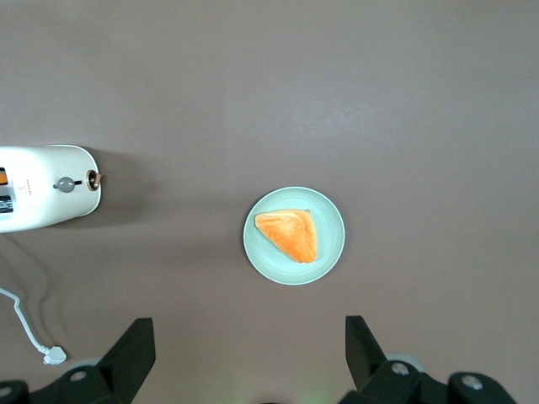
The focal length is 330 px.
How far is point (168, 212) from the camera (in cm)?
64.7
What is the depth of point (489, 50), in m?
0.618
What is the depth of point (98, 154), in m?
0.627
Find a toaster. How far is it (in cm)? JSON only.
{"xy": [42, 189], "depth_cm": 47.8}
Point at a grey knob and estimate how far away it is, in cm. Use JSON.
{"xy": [64, 184], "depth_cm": 49.0}
